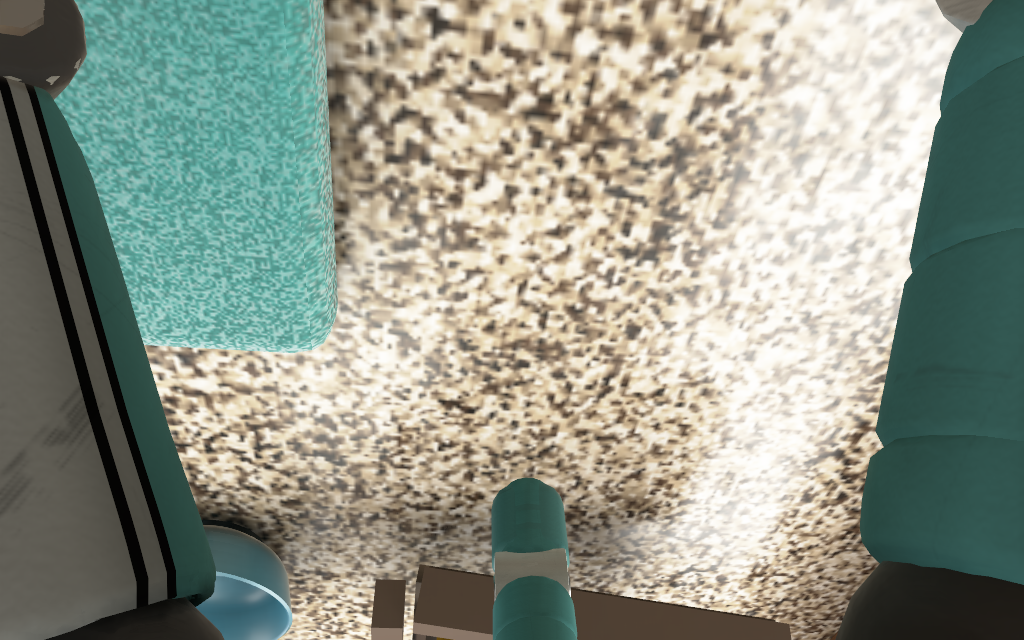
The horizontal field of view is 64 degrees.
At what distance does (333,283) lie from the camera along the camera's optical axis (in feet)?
1.195

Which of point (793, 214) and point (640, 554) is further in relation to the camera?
point (640, 554)

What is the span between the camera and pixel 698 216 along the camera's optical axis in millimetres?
378

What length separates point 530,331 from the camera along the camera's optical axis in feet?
1.405

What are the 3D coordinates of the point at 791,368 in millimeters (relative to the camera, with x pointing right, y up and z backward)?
(157, -27, -455)

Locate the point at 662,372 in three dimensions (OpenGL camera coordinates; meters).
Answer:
(0.084, -0.029, -0.454)

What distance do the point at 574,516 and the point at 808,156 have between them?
0.984ft

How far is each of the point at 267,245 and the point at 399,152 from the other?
0.227ft

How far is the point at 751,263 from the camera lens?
399mm

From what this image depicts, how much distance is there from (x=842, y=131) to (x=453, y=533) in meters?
0.366

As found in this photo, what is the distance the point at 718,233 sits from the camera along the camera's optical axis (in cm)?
38.5

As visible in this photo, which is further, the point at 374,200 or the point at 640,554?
the point at 640,554

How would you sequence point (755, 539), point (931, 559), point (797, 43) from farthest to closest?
point (755, 539) > point (797, 43) > point (931, 559)

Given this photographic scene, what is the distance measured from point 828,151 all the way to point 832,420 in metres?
0.197

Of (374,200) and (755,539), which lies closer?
(374,200)

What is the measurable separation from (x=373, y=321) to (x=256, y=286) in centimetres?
8.8

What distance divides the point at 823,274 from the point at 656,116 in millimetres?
131

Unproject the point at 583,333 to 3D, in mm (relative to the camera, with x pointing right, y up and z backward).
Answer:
(38, -7, -431)

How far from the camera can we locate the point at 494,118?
339 mm

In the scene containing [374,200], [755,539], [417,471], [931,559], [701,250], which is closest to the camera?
[931,559]

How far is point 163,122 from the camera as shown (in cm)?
28.6

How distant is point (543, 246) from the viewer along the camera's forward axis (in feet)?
1.273

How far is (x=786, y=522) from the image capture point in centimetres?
56.9
